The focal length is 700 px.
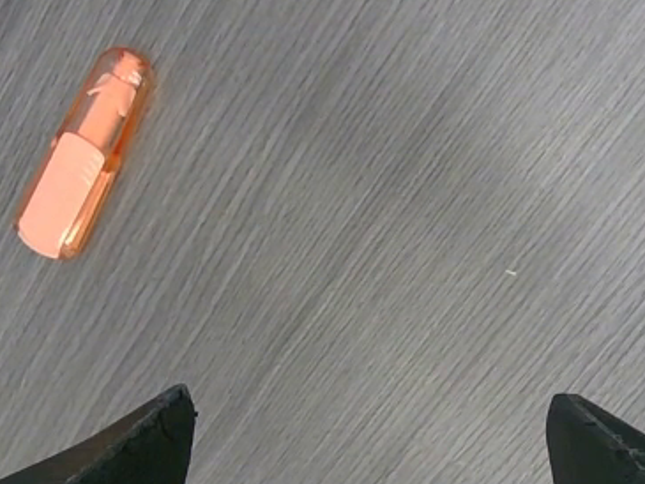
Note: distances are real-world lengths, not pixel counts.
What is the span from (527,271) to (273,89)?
0.117 metres

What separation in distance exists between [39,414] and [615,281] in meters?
0.248

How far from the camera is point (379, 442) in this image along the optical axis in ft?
0.918

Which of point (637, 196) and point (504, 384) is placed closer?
point (637, 196)

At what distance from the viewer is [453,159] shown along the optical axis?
25.7 centimetres

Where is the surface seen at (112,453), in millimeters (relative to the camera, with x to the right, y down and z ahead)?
(-31, 31, 103)

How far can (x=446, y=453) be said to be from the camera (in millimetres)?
275

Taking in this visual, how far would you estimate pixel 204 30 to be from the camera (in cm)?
26.9

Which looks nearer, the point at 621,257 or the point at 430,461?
the point at 621,257

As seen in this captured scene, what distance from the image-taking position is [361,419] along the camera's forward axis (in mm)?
280

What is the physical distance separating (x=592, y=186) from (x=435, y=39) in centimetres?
7.7

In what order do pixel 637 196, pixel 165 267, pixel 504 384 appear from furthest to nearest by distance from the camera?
pixel 165 267
pixel 504 384
pixel 637 196

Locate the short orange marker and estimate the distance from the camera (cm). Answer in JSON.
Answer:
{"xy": [85, 177], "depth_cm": 27.3}

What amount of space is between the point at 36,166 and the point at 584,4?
8.50 inches

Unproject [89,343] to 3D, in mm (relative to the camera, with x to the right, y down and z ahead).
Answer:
(-97, 43, 298)

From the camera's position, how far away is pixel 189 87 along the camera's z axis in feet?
0.896

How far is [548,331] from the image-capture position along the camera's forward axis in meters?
0.259

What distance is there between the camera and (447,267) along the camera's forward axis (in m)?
0.263
